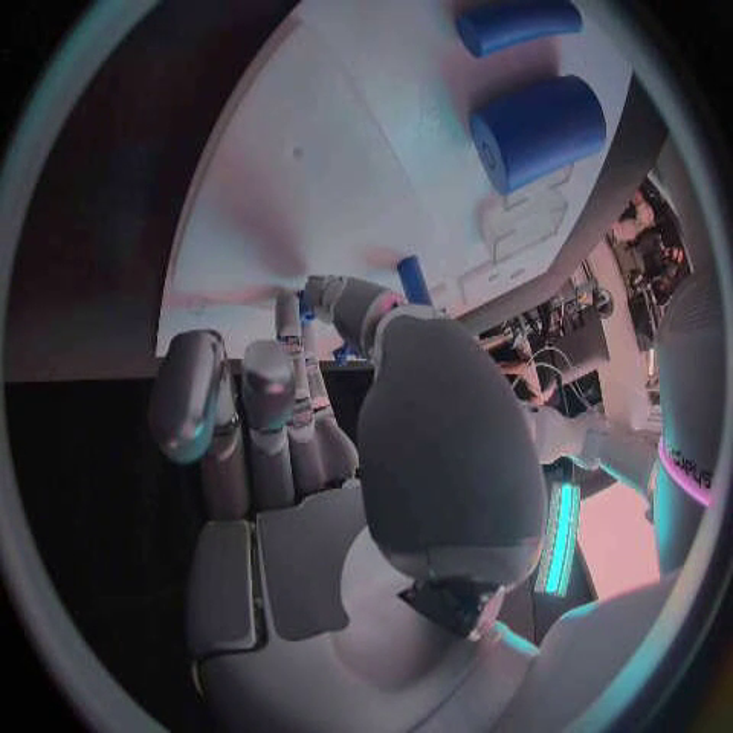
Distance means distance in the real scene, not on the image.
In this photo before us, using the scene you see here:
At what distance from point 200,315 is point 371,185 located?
13.4 centimetres

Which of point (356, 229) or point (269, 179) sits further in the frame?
point (356, 229)

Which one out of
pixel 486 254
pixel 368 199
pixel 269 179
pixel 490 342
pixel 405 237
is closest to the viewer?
pixel 269 179

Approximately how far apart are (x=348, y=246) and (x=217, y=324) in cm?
11.6

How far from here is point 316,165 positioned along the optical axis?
67 mm

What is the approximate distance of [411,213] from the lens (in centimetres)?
10.4

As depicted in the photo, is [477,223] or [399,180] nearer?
[399,180]

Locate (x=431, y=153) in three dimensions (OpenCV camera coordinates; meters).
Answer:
(0.032, -0.079, 0.073)

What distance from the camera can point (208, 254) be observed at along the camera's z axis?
8.0 cm

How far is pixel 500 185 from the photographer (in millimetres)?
66

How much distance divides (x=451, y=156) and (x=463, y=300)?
0.223 meters

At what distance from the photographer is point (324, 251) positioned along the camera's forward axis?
110 mm

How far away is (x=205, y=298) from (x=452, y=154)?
6.16 inches

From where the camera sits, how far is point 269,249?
0.313 feet

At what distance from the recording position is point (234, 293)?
115 mm

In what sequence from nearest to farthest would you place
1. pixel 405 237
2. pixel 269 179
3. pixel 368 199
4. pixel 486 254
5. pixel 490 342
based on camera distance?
pixel 269 179, pixel 368 199, pixel 405 237, pixel 486 254, pixel 490 342

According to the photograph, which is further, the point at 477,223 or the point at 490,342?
the point at 490,342

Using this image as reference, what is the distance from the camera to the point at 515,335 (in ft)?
4.129

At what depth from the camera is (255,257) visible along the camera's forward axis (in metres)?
0.096

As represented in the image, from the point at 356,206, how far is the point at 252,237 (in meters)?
0.053

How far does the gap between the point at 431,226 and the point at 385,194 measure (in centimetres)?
4.5

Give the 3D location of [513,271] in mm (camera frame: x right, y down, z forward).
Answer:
(197, -98, 213)

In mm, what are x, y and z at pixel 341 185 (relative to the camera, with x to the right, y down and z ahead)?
(-9, -64, 78)
